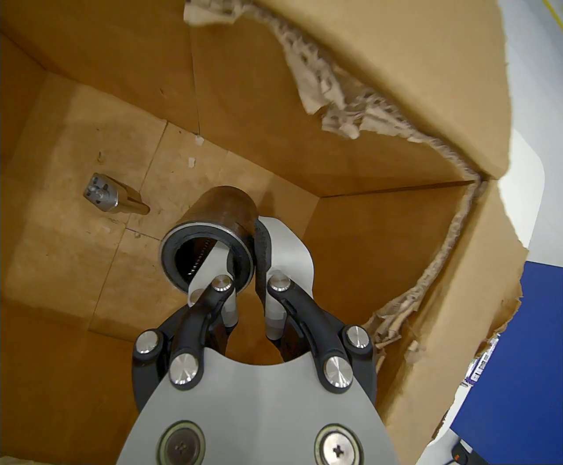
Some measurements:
- Estimate the distance between the camera and point (468, 382). Give it in m.
- ~0.363 m
